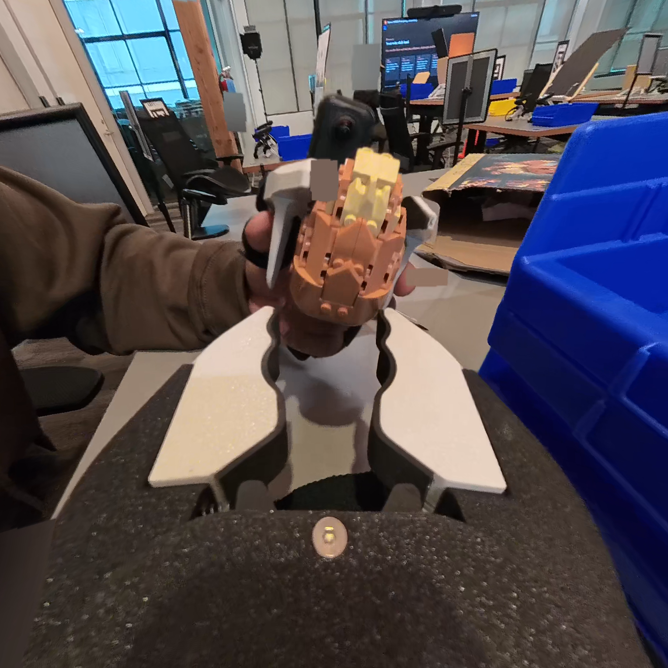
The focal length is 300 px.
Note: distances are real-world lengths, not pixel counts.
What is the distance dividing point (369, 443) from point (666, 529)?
106 millimetres

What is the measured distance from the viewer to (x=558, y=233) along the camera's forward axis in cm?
13.6

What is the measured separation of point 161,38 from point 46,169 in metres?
5.91

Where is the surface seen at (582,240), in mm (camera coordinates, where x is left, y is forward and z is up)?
(-117, 141, 44)

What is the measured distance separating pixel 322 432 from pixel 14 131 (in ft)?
2.91

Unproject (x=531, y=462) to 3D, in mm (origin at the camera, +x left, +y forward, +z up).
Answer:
(-44, 68, -29)

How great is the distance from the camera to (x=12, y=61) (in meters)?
2.04

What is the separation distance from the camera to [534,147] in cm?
280.1

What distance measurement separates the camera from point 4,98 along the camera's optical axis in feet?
6.55

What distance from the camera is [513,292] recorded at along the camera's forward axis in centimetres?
14.8

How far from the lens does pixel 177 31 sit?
441.3 centimetres

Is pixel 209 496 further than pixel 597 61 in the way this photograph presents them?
No

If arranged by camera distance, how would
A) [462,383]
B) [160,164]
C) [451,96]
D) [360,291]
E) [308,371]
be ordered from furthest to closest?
[160,164] > [451,96] > [308,371] > [360,291] > [462,383]

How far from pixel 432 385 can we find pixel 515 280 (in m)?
0.09

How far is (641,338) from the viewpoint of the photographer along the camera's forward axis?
98mm

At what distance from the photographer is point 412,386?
0.09m

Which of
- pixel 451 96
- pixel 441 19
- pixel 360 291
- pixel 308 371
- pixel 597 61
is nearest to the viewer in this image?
pixel 360 291

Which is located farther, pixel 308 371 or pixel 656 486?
pixel 308 371

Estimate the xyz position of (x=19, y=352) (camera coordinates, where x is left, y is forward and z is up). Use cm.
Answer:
(184.2, 171.3, -11.1)

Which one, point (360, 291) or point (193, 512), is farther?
point (360, 291)

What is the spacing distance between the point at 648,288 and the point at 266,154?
2152 mm

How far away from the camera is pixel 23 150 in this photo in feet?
1.99

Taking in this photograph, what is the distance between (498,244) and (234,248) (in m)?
0.37
